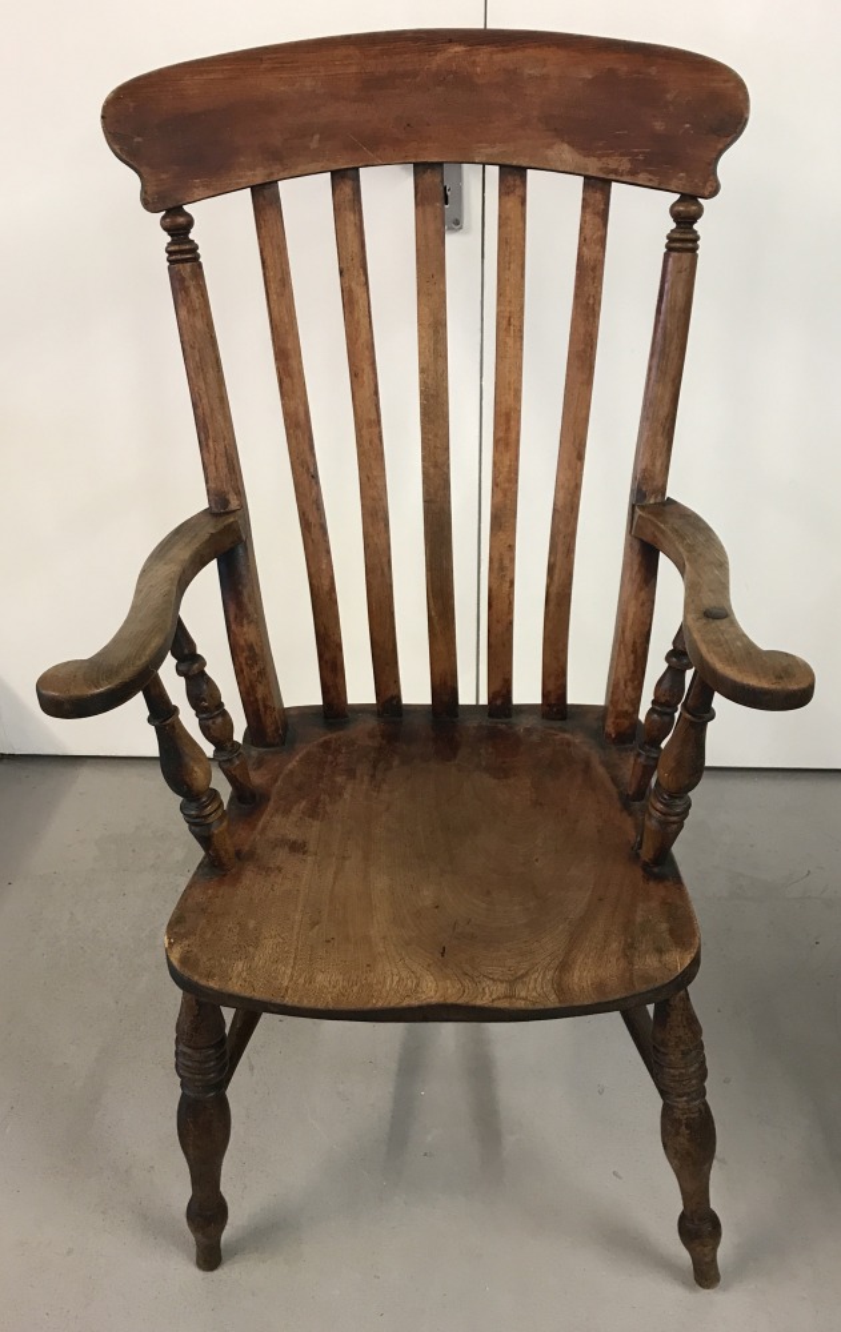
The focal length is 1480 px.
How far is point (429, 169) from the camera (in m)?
1.273
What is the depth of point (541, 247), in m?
1.635
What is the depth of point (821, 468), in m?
1.774
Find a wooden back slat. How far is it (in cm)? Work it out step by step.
Location: (435, 436)
Edges: (427, 168), (447, 715)
Size in pixels = √((447 - 427)² + (715 - 168)²) = 547 px
True size ≈ 50.0 cm
Distance from the camera = focal length · true size / size in pixels = 1480 · 50.0 / 547 = 135.3 cm
